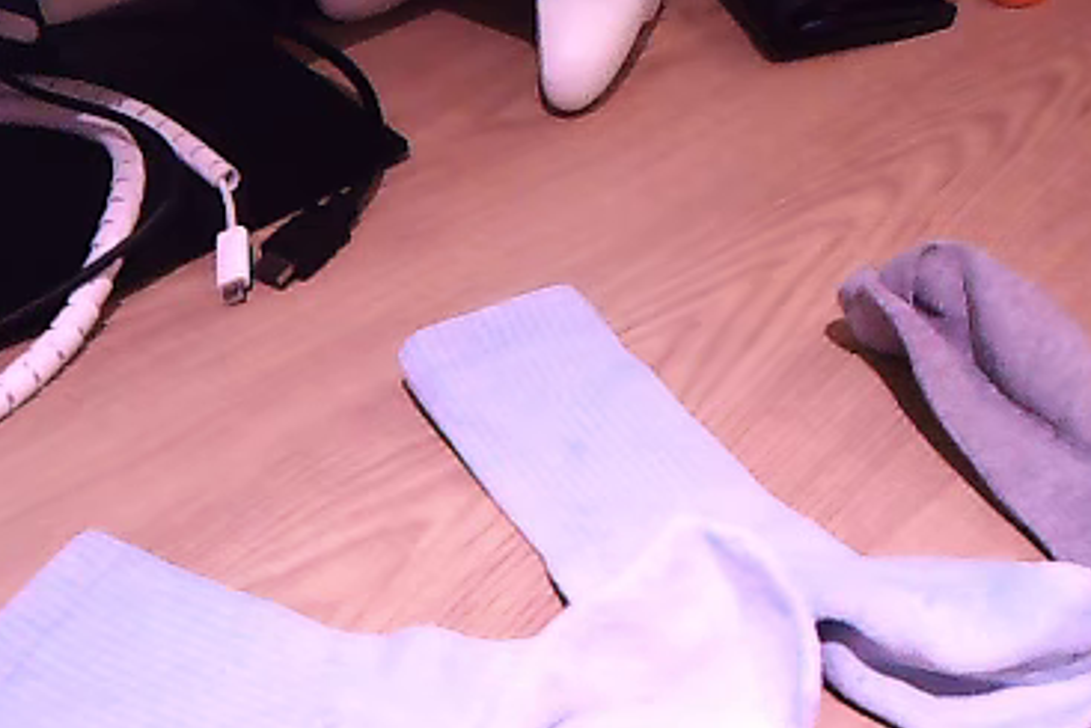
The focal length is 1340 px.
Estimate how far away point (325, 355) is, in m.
0.459
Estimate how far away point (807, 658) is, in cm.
32.9
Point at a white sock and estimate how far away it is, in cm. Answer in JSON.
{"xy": [985, 661], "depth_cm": 33.0}
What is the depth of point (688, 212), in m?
0.507
